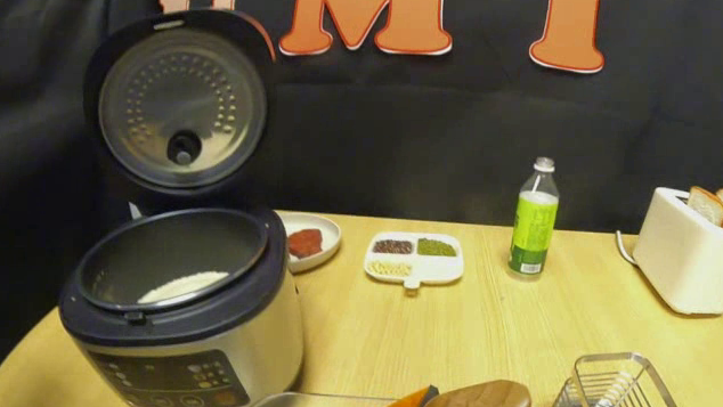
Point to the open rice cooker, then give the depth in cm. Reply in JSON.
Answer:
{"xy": [184, 311], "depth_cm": 22.7}

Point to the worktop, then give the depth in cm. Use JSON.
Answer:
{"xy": [447, 324], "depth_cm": 42.4}

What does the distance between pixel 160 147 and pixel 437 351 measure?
41.0 centimetres

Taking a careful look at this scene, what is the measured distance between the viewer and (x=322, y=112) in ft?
2.477

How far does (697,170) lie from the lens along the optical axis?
55.5 cm

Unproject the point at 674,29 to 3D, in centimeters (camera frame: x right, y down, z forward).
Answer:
(61.7, -45.4, 46.8)

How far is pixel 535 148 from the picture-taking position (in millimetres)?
672

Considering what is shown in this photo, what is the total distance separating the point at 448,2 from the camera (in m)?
0.602

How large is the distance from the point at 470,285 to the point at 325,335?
0.233 metres

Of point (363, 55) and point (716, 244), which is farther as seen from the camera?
point (363, 55)

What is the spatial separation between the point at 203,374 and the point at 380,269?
0.369 m

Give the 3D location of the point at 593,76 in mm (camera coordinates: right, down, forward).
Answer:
(442, -303, 578)

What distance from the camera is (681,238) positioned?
37.2 centimetres

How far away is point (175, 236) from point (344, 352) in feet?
0.826

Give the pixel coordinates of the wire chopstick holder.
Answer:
(619, 406)

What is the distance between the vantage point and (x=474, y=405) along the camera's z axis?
8.9 cm

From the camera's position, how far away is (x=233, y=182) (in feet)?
1.297

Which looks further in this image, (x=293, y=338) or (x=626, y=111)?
(x=626, y=111)

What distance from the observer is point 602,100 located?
0.589 metres
